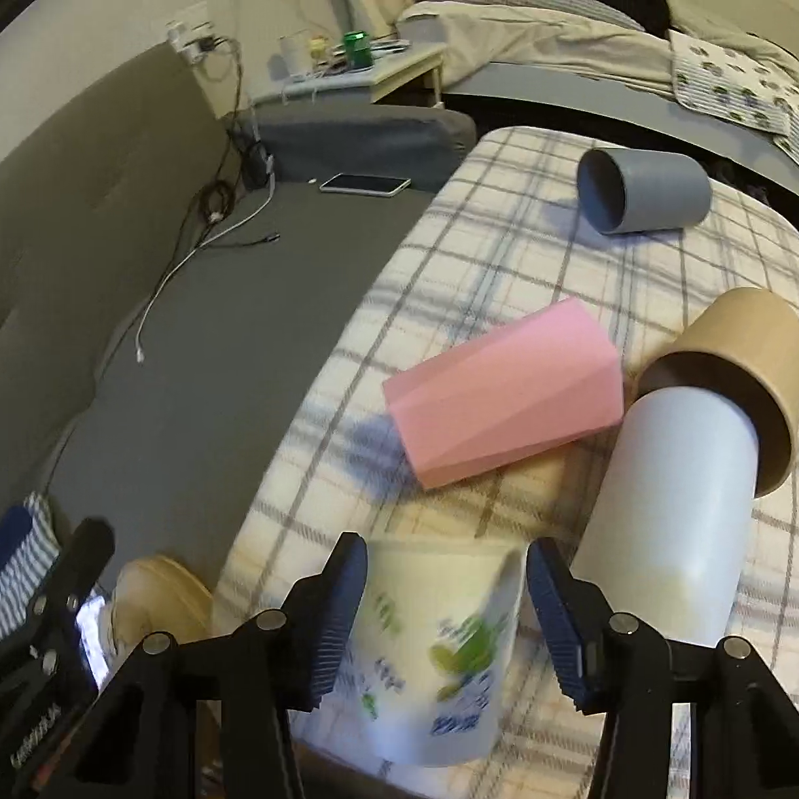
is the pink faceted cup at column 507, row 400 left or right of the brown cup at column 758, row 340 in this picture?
Left
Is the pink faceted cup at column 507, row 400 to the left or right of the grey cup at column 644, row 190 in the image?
Left
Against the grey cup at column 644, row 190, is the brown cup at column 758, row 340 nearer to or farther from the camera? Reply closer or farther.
Closer
